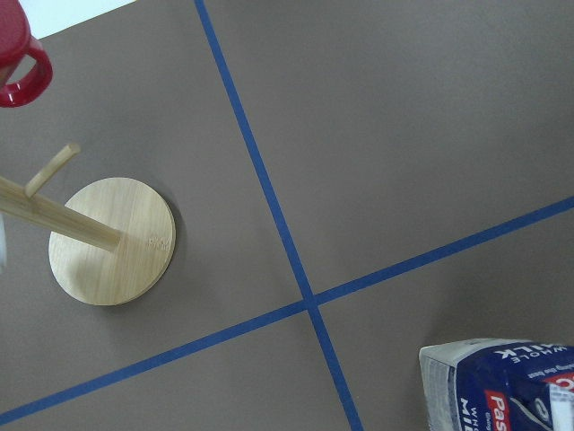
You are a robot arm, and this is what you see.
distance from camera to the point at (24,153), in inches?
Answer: Around 18.0 in.
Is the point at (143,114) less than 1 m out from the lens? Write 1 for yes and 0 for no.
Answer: 1
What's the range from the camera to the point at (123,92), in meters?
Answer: Around 0.464 m.
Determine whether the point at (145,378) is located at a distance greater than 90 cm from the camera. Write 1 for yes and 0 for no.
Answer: 0
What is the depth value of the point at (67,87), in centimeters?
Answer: Around 47.4 cm.
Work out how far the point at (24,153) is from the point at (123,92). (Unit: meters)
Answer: Around 0.127 m.
